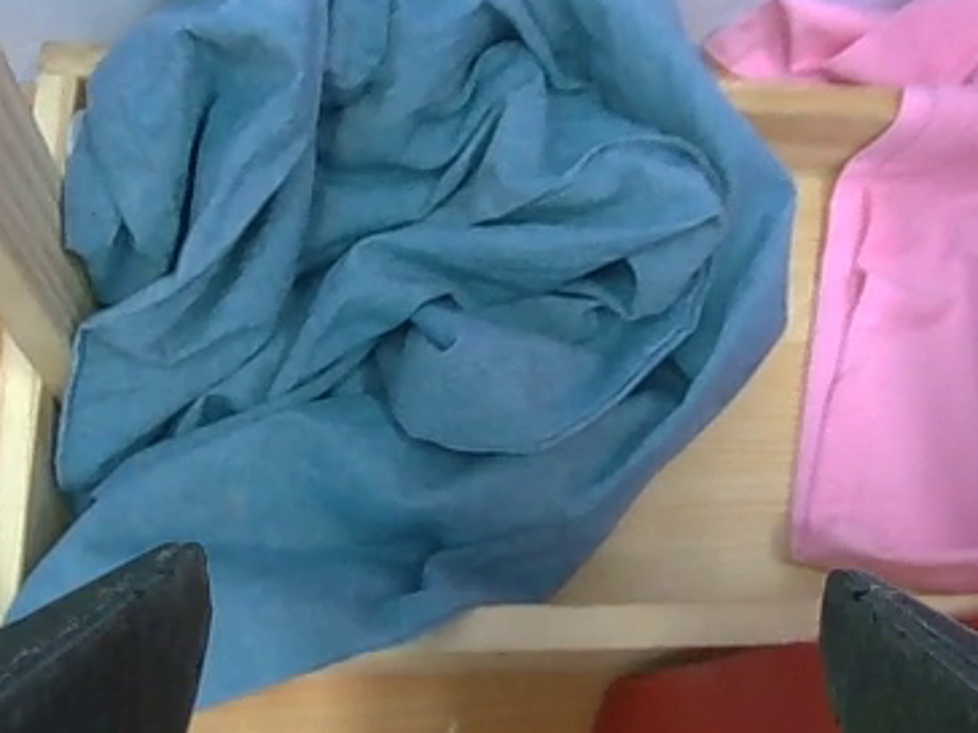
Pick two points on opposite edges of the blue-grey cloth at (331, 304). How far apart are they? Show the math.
Actual size ≈ 21.3 cm
Edge pixels: (65, 189), (674, 452)
Size in the image = √((674 − 65)² + (452 − 189)²) = 663 px
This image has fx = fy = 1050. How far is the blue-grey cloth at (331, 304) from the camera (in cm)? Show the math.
Depth = focal length × actual size / size in the image = 1050 × 21.3 / 663 = 33.7 cm
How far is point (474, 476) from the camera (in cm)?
35.3
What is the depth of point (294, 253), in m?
0.348
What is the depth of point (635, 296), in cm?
35.9
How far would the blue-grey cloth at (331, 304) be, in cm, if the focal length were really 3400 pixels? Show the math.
Depth = focal length × actual size / size in the image = 3400 × 21.3 / 663 = 109.2 cm
